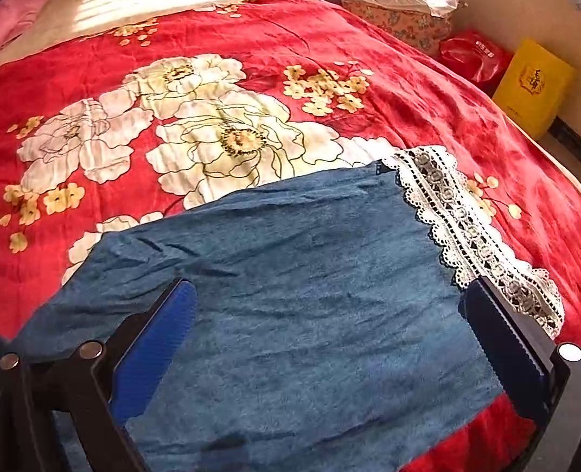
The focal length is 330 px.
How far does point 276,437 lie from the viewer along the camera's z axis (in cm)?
15.4

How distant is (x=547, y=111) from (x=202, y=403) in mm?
1482

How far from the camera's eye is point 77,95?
34.4 cm

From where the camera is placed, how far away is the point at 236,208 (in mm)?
217

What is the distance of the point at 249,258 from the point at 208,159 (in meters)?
0.121

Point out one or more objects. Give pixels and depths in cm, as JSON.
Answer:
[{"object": "blanket", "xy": [384, 62], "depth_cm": 38.8}, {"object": "pants", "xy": [319, 306], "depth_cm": 19.7}]

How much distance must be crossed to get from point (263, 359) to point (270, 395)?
0.021 metres

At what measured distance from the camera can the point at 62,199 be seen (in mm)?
249

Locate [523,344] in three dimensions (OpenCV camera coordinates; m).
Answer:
(0.058, 0.030, 0.068)

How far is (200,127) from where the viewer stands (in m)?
0.305

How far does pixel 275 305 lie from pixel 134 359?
0.405ft

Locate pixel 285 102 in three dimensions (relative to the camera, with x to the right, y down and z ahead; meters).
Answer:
(-0.008, -0.144, 0.341)

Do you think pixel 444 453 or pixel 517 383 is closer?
pixel 517 383

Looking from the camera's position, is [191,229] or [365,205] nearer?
[191,229]

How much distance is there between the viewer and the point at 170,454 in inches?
5.67

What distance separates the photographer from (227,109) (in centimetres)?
32.4

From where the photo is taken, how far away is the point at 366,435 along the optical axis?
0.537 feet

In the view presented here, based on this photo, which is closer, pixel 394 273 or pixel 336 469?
pixel 336 469
